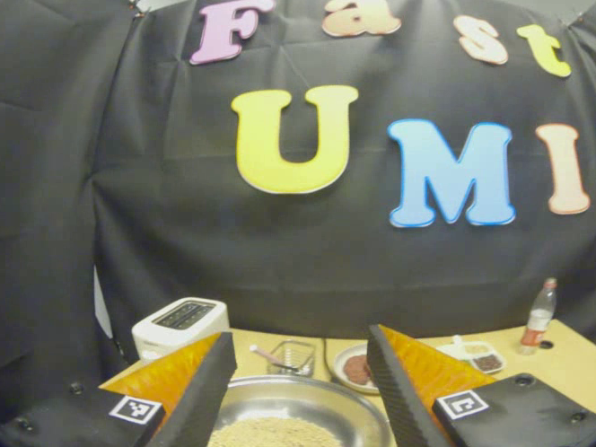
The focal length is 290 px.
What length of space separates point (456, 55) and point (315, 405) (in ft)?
3.508

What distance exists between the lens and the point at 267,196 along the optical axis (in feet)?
2.501

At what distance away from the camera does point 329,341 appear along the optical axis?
0.749m

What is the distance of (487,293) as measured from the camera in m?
0.664

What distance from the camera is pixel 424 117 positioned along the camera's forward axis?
0.688 m

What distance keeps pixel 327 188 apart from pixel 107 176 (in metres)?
0.752

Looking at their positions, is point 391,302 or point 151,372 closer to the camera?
point 151,372

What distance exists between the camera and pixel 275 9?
2.425ft

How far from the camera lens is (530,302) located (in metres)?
0.635

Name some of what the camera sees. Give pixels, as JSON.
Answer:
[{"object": "steel pot", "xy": [293, 442]}]

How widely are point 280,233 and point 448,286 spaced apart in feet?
1.606

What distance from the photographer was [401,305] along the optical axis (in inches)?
28.33

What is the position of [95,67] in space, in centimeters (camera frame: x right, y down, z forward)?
(-74.8, -63.7, 70.8)

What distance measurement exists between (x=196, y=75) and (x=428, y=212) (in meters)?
0.854

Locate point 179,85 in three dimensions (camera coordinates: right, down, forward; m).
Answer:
(-0.395, -0.513, 0.791)

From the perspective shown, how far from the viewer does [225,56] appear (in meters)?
0.771

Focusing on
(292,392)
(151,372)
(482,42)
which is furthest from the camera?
(482,42)

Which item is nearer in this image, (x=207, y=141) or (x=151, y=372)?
(x=151, y=372)
